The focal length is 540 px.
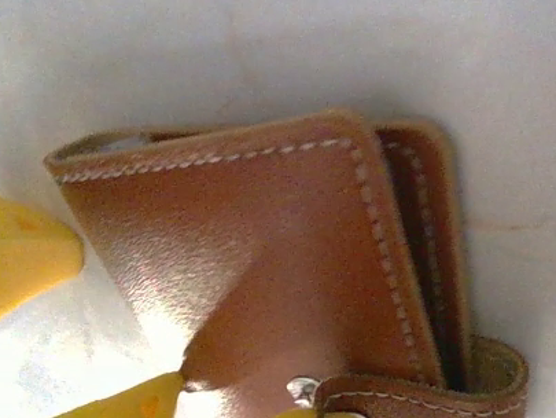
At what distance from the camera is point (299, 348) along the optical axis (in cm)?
9.7

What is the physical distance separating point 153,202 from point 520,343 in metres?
0.068

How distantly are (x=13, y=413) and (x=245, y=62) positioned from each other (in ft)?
0.846

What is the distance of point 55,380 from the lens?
0.708ft

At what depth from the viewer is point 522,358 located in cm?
8.6

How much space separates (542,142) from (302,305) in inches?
1.77

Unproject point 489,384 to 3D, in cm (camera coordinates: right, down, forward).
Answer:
(3.6, 3.0, 8.8)

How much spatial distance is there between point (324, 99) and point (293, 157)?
0.015 m

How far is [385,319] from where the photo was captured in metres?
0.082

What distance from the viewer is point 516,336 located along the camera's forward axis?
3.48 inches

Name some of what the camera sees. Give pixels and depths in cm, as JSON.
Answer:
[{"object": "wallet", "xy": [251, 245], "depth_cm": 8.9}, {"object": "round metal stud", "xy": [301, 389], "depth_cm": 10.4}]

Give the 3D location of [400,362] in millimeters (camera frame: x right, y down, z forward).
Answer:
(20, 25, 85)

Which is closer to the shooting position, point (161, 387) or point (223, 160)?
point (223, 160)

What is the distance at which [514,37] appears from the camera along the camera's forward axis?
2.61 inches

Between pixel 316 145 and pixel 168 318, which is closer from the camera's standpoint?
pixel 316 145

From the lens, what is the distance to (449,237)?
79mm

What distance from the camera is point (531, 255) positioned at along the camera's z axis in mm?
79

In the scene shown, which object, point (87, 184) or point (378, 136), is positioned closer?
point (378, 136)
